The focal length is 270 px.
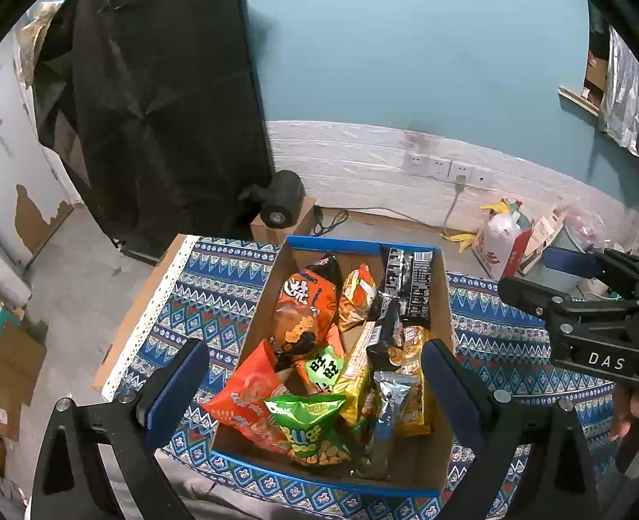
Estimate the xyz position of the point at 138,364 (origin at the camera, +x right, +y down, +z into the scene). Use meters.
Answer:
(-0.310, 0.178, 0.349)

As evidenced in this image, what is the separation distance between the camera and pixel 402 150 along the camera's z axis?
2.708ft

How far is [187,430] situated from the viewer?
0.289 metres

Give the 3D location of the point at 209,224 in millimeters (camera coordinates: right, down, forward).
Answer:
(-324, -104, 725)

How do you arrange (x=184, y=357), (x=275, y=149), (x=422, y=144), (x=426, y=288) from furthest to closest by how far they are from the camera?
(x=275, y=149) > (x=422, y=144) > (x=426, y=288) > (x=184, y=357)

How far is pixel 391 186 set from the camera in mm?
947

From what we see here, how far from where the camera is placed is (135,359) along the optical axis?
35.5 centimetres

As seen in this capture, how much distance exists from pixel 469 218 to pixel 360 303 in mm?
832

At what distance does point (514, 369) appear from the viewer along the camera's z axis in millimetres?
322

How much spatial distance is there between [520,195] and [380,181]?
1.857ft

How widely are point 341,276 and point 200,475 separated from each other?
379 millimetres

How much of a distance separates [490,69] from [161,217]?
1054mm

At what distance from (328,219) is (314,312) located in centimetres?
81.8

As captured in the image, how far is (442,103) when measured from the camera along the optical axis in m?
0.656

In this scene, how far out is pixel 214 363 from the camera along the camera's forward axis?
14.79 inches

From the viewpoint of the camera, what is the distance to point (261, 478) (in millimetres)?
244

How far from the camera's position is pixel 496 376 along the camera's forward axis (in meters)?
0.320

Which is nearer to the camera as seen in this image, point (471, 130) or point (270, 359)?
point (270, 359)

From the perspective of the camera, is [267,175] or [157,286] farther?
[267,175]

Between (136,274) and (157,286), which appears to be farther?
(136,274)

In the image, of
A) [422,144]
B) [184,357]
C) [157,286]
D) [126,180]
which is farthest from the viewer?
[422,144]

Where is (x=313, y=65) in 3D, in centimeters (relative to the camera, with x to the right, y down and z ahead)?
(-1.7, -61.7, 67.3)

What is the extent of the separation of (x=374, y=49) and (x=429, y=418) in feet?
2.866
